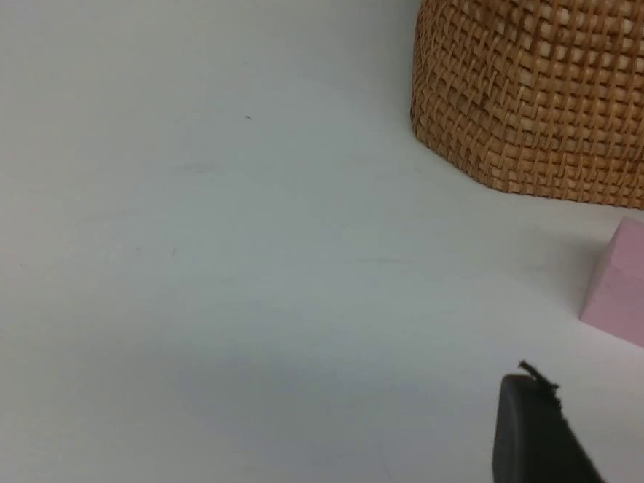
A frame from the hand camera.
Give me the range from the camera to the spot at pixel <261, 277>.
about 26.6 centimetres
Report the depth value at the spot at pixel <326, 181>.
about 31.4 centimetres
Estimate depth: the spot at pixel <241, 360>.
about 23.7 centimetres
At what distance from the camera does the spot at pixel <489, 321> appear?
about 26.3 centimetres
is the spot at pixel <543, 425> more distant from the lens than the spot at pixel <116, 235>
no
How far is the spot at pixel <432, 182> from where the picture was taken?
about 32.3 centimetres
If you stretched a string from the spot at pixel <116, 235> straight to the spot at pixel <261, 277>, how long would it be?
about 6.3 centimetres
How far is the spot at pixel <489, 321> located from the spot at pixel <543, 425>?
about 17.5 centimetres
